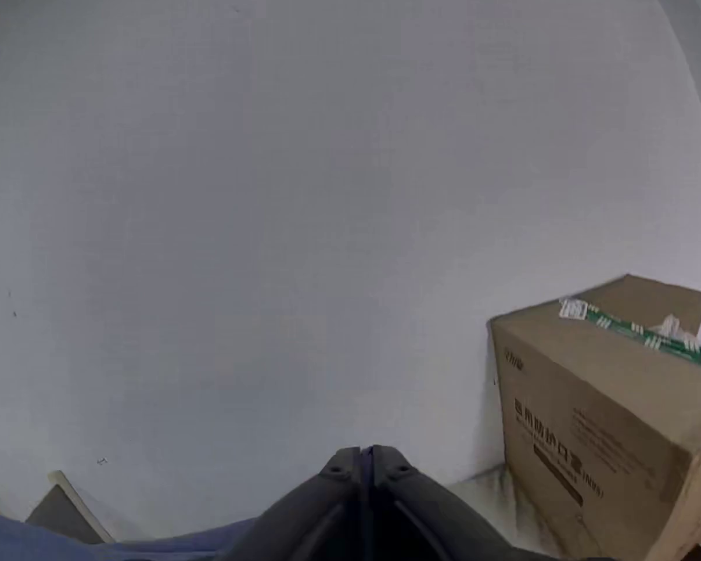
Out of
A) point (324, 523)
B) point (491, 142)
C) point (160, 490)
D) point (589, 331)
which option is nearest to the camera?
point (324, 523)

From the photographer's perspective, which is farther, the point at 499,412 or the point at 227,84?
the point at 499,412

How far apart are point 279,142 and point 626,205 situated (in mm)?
945

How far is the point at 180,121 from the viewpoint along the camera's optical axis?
64.0 cm

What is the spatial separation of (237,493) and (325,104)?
3.425 ft

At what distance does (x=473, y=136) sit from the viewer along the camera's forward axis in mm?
684

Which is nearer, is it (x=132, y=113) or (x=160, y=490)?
(x=132, y=113)

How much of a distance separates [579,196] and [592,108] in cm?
26.8

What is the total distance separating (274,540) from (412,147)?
73.4 cm

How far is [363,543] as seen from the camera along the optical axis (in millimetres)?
77

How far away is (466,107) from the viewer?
2.197 ft

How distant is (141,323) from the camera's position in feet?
2.331

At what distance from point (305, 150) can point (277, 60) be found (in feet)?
0.752

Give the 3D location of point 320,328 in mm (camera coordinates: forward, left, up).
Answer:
(744, 68, -108)

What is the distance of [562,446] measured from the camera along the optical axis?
52.3cm

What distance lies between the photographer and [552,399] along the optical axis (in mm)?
549

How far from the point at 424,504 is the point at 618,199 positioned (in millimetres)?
1024

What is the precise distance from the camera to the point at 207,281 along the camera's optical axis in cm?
70.8

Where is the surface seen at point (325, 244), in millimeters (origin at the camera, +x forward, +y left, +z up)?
(713, 54, 78)

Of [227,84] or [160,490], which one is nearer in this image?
[227,84]

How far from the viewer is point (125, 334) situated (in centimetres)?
71.1

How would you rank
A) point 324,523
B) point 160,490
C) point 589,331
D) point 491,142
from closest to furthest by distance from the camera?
point 324,523 → point 589,331 → point 491,142 → point 160,490

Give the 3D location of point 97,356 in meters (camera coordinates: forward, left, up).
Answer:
(0.712, 0.689, -0.186)
